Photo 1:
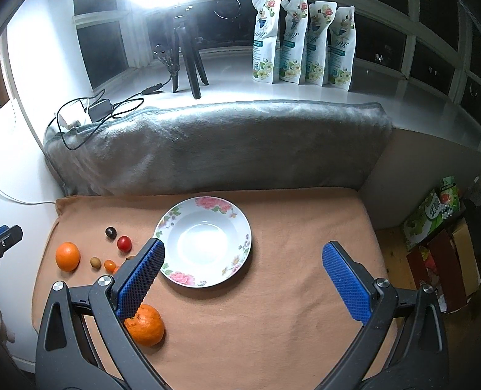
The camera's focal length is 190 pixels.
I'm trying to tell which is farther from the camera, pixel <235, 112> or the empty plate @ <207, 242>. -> the empty plate @ <207, 242>
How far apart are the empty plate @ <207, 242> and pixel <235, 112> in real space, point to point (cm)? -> 23 cm
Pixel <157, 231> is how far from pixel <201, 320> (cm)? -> 18 cm
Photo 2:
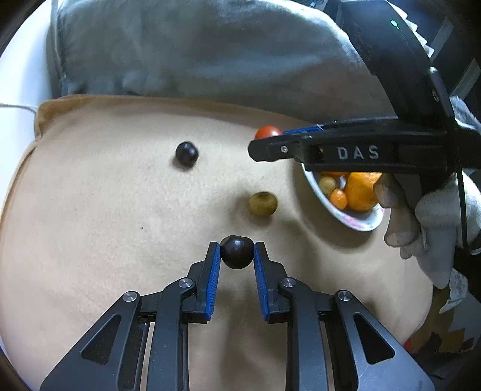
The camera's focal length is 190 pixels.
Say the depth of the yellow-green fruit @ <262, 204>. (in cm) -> 18 cm
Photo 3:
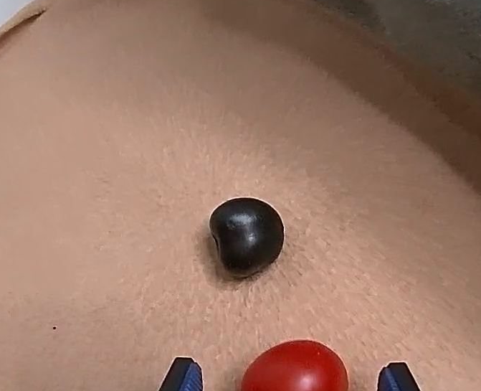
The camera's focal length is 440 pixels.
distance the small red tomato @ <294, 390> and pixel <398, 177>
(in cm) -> 9 cm
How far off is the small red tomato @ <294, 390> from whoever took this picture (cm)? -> 12 cm
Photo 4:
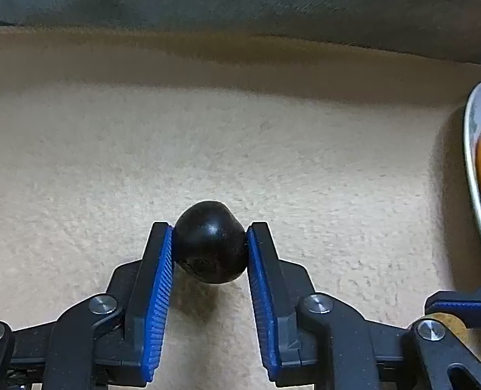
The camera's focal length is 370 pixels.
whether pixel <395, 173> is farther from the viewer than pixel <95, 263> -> yes
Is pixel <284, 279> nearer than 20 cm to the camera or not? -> yes
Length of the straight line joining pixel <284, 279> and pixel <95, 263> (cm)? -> 8 cm
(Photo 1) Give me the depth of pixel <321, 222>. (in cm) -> 35 cm
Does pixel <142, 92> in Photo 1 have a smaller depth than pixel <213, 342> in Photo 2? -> no
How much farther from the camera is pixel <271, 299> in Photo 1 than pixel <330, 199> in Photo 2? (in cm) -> 4 cm
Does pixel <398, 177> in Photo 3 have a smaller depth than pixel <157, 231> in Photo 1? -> yes
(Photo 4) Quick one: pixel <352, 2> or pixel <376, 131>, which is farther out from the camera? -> pixel <376, 131>
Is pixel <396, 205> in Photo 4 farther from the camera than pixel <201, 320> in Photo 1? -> no
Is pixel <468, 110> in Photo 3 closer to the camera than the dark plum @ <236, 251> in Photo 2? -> no
